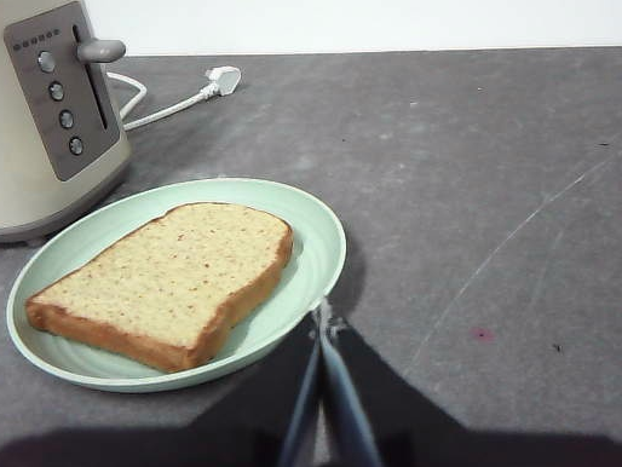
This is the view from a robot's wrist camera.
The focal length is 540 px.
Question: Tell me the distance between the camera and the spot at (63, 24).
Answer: ~0.380 m

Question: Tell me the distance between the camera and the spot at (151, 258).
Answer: ~0.339 m

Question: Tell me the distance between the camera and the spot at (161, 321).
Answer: ~0.288 m

